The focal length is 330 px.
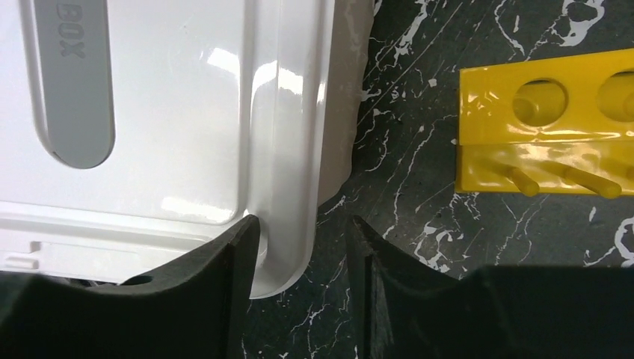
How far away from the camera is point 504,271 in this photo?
3.4 centimetres

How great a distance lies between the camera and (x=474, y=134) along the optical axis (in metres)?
0.163

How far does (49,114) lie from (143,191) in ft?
0.230

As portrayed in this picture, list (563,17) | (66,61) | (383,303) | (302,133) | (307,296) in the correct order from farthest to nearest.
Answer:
(307,296) > (563,17) > (66,61) > (302,133) > (383,303)

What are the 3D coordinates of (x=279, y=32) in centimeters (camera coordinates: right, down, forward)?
(-1.5, -5.9, 12.7)

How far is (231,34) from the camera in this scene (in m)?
0.136

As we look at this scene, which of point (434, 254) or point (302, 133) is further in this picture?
point (434, 254)

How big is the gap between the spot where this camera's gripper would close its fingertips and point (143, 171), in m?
0.085

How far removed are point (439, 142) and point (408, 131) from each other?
26mm

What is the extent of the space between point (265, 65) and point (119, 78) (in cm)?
8.0

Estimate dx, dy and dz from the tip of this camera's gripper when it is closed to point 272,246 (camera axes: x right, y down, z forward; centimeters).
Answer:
(-1.3, 1.2, 0.0)

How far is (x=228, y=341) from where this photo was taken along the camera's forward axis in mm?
98

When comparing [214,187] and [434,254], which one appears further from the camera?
[434,254]

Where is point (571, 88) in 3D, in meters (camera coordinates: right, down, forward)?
(0.113, -0.042, 0.143)

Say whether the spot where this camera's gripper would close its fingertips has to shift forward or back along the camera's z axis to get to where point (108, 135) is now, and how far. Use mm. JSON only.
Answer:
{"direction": "forward", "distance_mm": 19}

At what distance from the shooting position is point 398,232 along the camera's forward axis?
27.8 centimetres

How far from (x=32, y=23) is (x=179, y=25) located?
8.8 centimetres

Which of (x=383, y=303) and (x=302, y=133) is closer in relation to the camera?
(x=383, y=303)

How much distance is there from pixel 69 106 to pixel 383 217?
0.231m

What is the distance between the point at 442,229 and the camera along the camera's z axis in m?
0.263

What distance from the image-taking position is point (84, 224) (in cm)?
17.3

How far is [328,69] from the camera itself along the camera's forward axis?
0.431 ft

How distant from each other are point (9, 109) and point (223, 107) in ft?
0.410

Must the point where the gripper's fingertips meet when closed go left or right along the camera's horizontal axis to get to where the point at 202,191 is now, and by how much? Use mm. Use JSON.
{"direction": "left", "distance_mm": 47}

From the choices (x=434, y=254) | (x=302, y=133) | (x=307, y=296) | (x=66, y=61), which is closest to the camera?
(x=302, y=133)

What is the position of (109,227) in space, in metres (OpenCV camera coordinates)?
(-0.110, 0.024, 0.170)

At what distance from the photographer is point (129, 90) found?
15.9 centimetres
